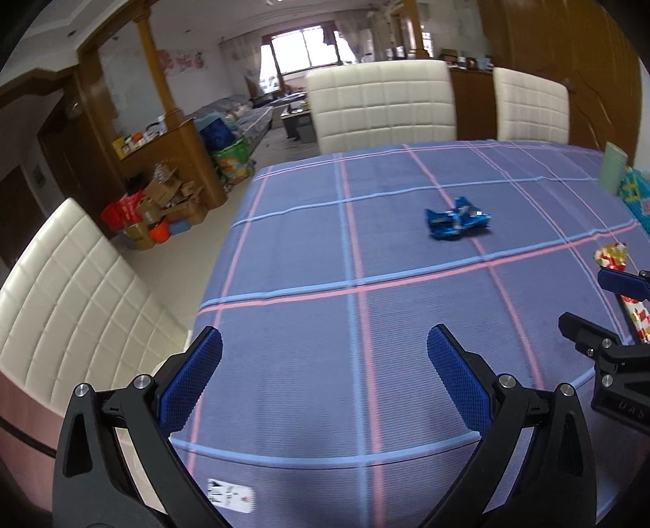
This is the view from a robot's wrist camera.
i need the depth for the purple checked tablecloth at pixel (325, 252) From the viewpoint of this photo, the purple checked tablecloth at pixel (325, 252) is 30.7 cm away.
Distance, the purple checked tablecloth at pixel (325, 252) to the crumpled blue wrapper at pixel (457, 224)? The real-world distance between the purple checked tablecloth at pixel (325, 252) and the crumpled blue wrapper at pixel (457, 224) is approximately 16.4 cm.
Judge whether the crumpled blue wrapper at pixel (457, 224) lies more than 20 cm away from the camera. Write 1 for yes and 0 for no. 1
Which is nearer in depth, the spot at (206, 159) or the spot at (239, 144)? Between the spot at (239, 144) and the spot at (206, 159), the nearer to the camera turns out to be the spot at (206, 159).
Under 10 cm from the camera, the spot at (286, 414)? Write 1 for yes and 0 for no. 0
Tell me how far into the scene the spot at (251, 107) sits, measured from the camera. The range from the camera to the spot at (251, 107) is 449.6 cm.
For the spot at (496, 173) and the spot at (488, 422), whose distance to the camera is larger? Ranking the spot at (496, 173) and the spot at (488, 422) by depth, the farther comes out as the spot at (496, 173).
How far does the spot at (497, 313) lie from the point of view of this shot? In camera coordinates, the spot at (497, 313) has a depth of 19.9 cm.
